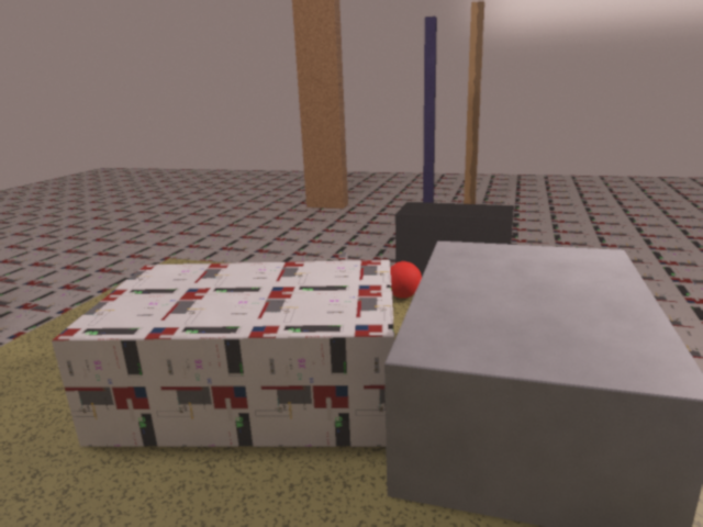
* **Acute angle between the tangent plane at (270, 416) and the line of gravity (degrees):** 0°
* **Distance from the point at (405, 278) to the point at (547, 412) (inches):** 12.6 in
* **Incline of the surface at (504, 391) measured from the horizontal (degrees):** 90°
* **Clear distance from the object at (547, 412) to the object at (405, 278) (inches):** 2.7 in
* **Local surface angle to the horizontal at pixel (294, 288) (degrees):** 0°
